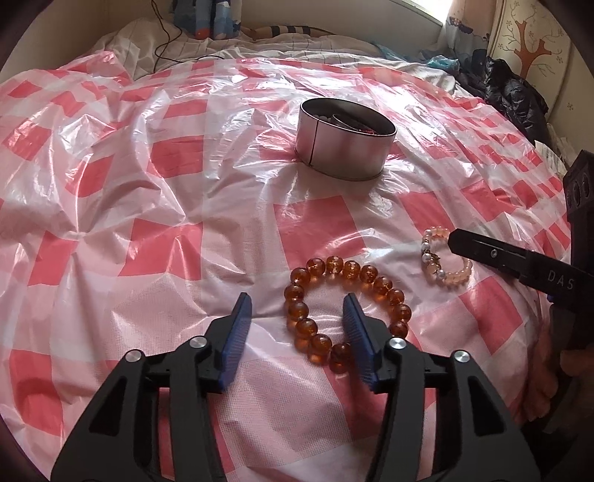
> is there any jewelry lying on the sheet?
yes, there are beaded bracelets lying on it.
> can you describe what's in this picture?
a black gripper reaches over a shiny red-and-white checked plastic sheet with an amber beaded bracelet, a paler beaded one and a round metallic container on it, while a hand holds another black tool at the right.
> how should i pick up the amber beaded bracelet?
gently, without yanking on the beads
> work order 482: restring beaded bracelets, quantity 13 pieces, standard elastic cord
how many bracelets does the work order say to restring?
13 pieces
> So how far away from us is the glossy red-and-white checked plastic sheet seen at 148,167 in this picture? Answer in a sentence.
The glossy red-and-white checked plastic sheet seen at 148,167 has a depth from the camera of 6.8 inches.
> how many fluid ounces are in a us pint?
there are 16 us fluid ounces in a us pint.
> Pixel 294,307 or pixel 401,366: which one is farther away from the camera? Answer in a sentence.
Between pixel 294,307 and pixel 401,366, the one lying at greater depth is pixel 294,307.
